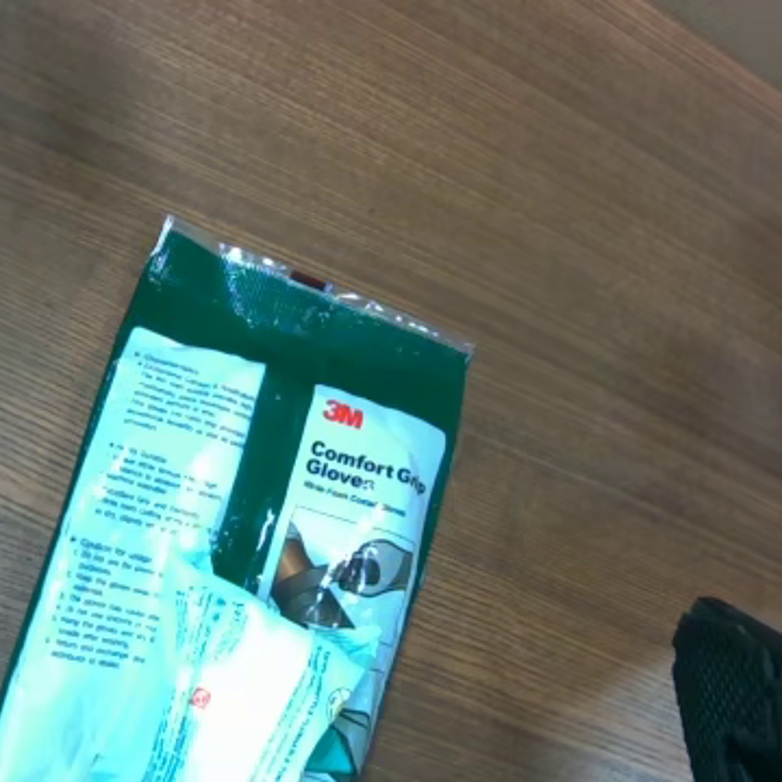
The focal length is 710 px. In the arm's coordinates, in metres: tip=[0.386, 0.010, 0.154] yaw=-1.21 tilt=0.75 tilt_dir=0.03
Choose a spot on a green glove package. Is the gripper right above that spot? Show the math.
Green glove package: pixel (231, 576)
Spot straight below the gripper: (187, 598)
Offset right in the image ≈ 0.015 m
Offset up in the image ≈ 0.007 m
Image right, in the arm's axes = (cos(yaw), sin(yaw)) = (cos(-1.21), sin(-1.21)) = (0.353, -0.936)
Image up, in the arm's axes = (-sin(yaw), cos(yaw)) = (0.936, 0.353)
Move = offset right · image right + offset up · image up = 0.015 · (0.353, -0.936) + 0.007 · (0.936, 0.353) = (0.012, -0.012) m
Goal = tip + move = (0.386, 0.010) + (0.012, -0.012) = (0.398, -0.002) m
Distance to move = √(0.012² + (-0.012)²) = 0.017 m
Lined up (within 0.02 m)? 0.017 < 0.02, so yes
